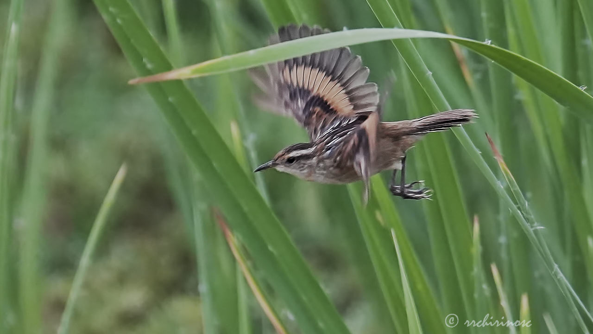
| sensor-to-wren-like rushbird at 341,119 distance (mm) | 558 |
